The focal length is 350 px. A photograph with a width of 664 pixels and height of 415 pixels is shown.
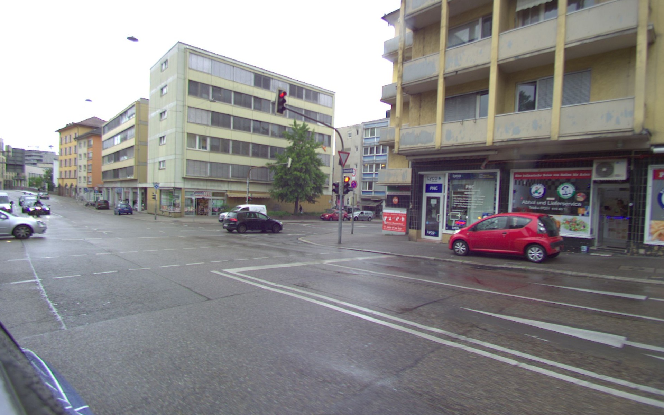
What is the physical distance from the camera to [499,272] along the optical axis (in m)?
10.9

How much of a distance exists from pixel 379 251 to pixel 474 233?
362 centimetres

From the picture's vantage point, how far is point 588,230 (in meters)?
11.9

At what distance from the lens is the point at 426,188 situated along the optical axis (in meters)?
16.8

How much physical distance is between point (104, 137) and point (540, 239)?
7827 cm

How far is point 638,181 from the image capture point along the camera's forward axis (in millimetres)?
10925

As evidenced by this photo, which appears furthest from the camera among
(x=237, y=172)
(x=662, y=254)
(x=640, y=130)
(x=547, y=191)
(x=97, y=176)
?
(x=97, y=176)

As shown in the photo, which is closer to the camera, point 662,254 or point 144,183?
point 662,254

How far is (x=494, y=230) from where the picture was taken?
1110 cm

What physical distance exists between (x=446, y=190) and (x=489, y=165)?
2.12 metres

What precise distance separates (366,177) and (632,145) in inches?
1795

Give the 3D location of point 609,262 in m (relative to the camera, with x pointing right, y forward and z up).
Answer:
(8.07, 9.86, -1.55)

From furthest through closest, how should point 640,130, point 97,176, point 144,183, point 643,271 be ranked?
point 97,176 → point 144,183 → point 640,130 → point 643,271

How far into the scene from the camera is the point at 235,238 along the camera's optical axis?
19418mm

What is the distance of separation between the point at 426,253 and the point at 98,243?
13.2m

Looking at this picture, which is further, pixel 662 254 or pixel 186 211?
pixel 186 211

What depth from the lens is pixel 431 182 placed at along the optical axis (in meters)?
16.6

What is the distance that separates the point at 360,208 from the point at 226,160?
24.1 meters

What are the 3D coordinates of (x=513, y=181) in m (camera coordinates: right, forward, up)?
(7.33, 13.60, 0.95)

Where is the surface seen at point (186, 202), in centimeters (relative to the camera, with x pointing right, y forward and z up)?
(-1660, 4070, 50)

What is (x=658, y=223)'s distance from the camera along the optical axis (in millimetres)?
10639

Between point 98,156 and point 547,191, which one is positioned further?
point 98,156

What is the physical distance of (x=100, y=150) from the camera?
79.7 metres
